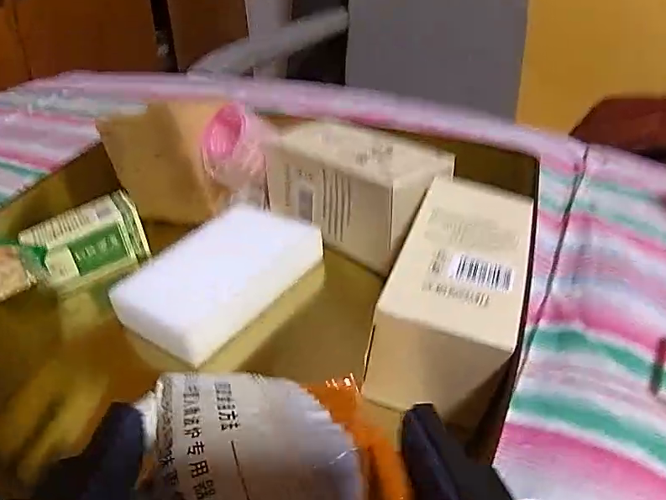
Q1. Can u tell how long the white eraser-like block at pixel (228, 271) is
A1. Roughly 9.6 centimetres.

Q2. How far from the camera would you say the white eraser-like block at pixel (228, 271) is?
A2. Its depth is about 24.2 centimetres.

